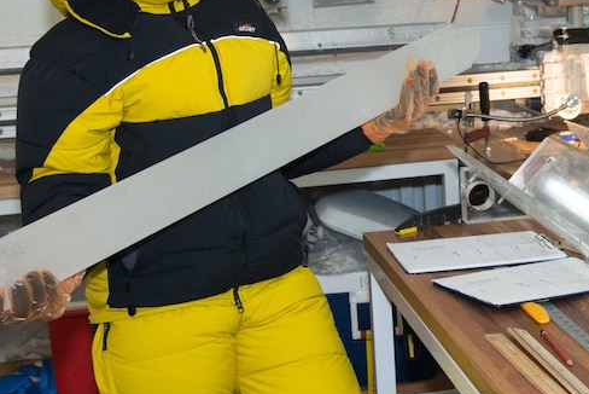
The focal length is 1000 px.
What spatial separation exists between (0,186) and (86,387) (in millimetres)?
660

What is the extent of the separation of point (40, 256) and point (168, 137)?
1.13ft

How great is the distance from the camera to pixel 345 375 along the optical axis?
6.79 feet

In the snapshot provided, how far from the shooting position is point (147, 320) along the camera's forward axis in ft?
6.41

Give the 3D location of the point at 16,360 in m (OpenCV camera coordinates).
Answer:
(-0.86, 0.50, 3.16)

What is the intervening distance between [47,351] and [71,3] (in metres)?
1.62

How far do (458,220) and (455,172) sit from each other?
1.77ft

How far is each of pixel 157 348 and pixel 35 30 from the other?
5.53 feet

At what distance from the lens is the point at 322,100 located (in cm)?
192

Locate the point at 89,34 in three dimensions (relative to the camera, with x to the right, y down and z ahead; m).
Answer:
(-0.39, -0.31, 1.91)

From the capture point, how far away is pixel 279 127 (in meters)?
1.89

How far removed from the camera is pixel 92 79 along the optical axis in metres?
1.88

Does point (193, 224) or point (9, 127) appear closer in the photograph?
point (193, 224)

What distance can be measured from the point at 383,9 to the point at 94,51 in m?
1.68

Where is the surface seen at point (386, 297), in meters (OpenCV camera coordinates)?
(0.21, 0.23, 2.26)

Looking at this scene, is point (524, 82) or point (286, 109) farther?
point (524, 82)

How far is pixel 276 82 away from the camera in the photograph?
214 centimetres

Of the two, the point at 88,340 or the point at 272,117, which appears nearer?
the point at 272,117

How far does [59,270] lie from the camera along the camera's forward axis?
1.77m

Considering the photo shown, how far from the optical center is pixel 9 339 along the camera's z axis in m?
3.16

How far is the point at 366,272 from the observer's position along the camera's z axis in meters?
2.86
